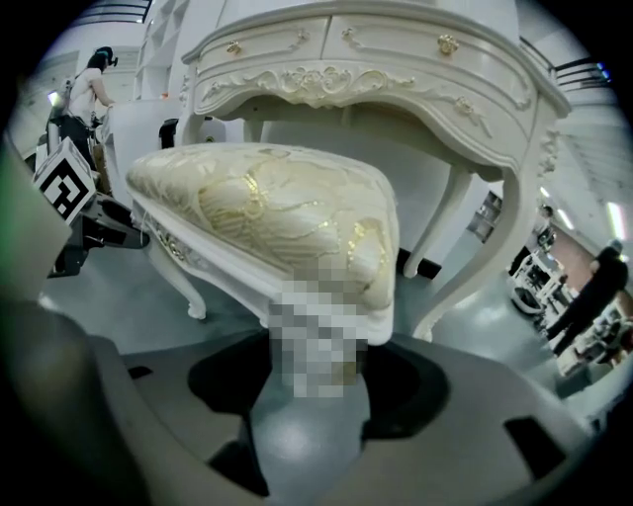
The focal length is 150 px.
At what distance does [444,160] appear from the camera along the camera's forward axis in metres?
0.41

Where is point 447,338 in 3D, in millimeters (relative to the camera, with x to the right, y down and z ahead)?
(511, 329, 441)

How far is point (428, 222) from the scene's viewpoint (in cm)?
58.2

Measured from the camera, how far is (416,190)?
0.53 m

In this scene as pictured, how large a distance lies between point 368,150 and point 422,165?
226 mm

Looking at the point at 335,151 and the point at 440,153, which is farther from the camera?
the point at 335,151

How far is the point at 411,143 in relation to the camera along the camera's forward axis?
0.42 metres

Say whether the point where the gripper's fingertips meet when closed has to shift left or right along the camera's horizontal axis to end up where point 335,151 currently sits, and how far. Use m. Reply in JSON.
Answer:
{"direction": "right", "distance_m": 0.076}

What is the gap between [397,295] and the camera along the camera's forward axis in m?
0.60

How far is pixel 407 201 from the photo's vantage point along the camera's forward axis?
1.866ft

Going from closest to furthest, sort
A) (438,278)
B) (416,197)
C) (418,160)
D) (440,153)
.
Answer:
(440,153)
(418,160)
(416,197)
(438,278)

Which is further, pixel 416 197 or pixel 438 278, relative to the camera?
pixel 438 278

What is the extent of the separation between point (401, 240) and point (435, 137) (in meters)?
0.47

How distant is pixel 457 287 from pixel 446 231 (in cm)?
45.2

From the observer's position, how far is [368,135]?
475 millimetres

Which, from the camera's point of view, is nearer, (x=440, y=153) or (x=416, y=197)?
(x=440, y=153)

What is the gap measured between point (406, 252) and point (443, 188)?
0.34 m

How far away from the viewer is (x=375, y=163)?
1.752 ft

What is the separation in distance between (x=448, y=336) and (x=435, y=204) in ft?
1.83

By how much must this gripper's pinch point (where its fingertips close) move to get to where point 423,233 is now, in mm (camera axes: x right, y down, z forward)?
(457, -152, 460)

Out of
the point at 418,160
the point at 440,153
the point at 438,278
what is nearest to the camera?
the point at 440,153

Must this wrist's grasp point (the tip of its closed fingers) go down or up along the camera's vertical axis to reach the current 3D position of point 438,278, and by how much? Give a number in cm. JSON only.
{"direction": "down", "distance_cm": 7.2}

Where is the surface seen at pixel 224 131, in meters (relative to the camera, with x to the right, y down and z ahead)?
(-0.504, -0.657, 0.568)

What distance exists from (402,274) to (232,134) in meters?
1.14

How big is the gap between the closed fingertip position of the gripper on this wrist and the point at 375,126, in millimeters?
661

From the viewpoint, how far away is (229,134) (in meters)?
0.58

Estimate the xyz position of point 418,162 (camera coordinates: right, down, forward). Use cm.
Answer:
(39.0, -37.1, 46.6)
